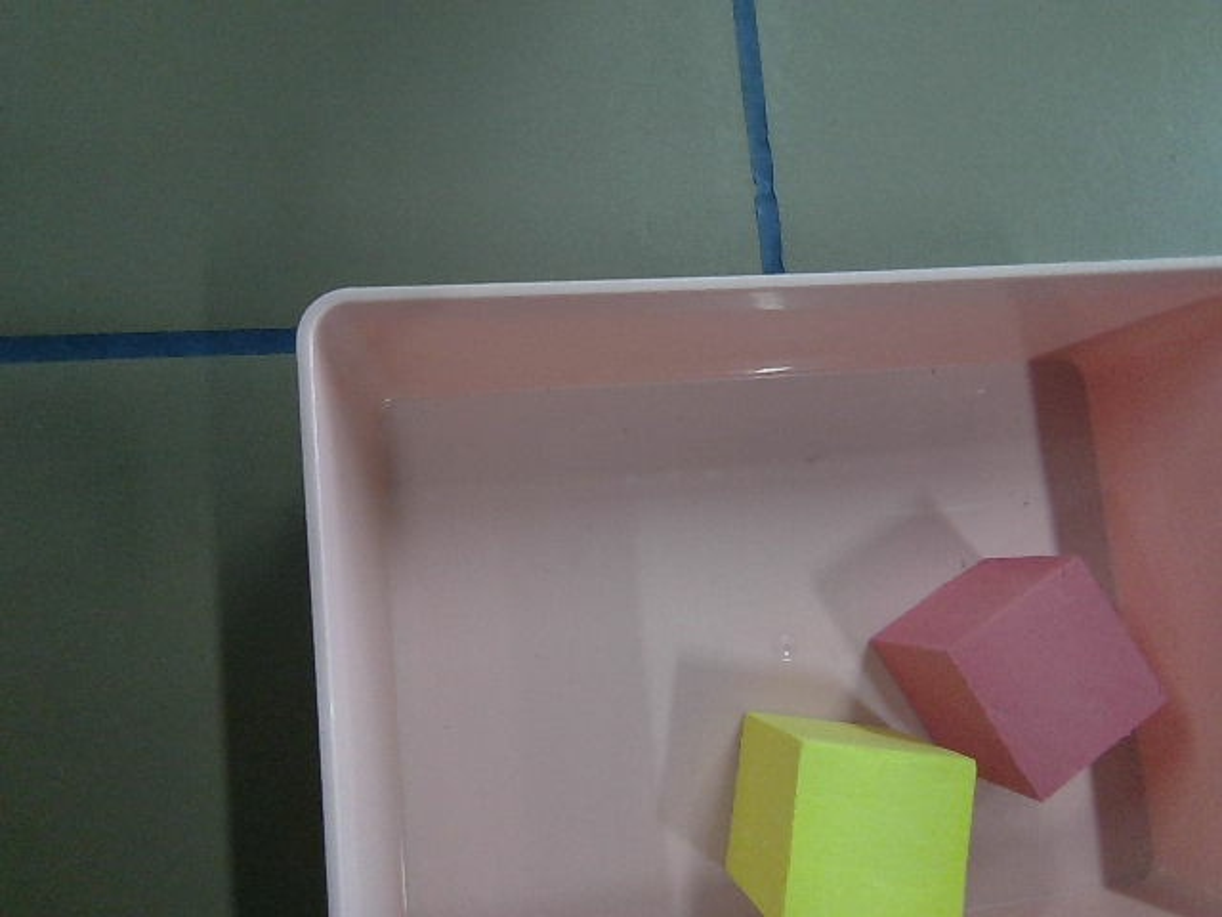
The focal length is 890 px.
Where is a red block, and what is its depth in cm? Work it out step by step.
Location: (1020, 669)
Edge pixels: (958, 578), (1086, 765)
Apparent span = sqrt((1086 - 958)^2 + (765 - 578)^2) = 227 px
Actual span: about 8.2 cm
Depth = focal length * actual span / apparent span = 890 * 8.2 / 227 = 32.1 cm
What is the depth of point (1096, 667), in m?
0.309
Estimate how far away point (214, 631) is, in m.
0.325
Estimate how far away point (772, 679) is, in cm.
35.3
